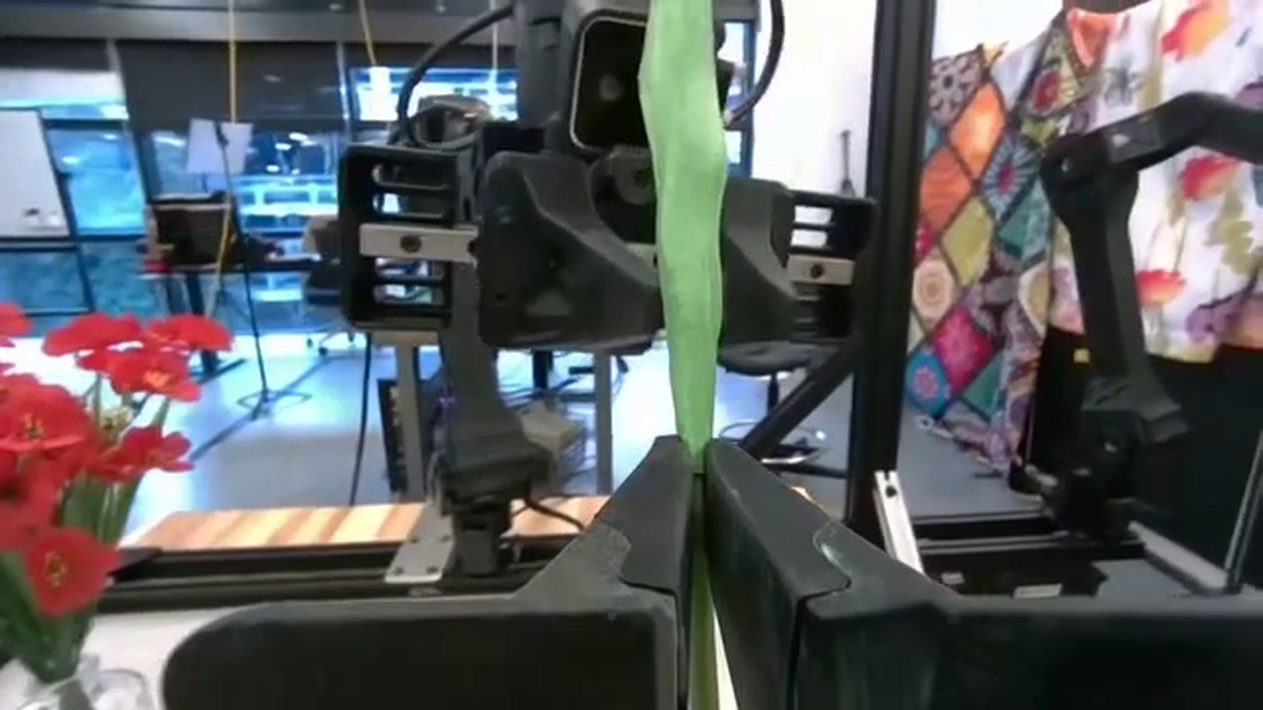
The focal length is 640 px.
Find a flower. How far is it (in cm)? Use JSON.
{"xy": [68, 561], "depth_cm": 24.6}
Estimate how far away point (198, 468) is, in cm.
284.5
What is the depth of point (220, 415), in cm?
351.7
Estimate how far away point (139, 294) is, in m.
4.262
